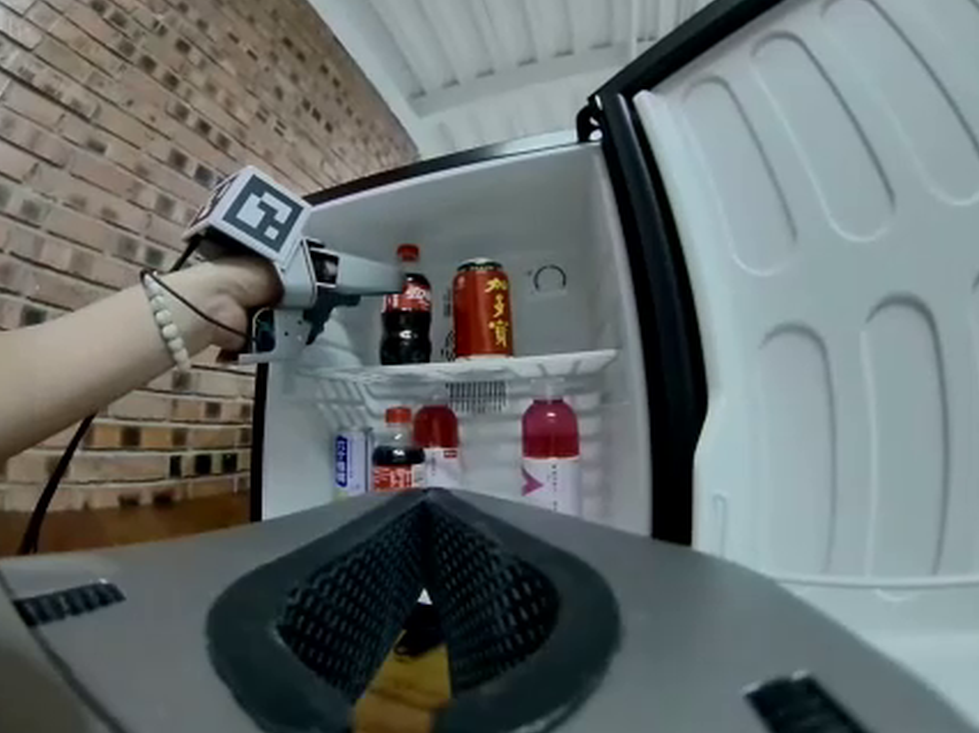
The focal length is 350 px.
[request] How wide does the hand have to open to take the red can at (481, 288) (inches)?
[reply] 2.4 in
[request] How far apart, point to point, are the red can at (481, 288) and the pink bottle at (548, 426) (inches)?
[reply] 6.5 in
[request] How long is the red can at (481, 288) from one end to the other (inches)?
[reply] 4.1 in
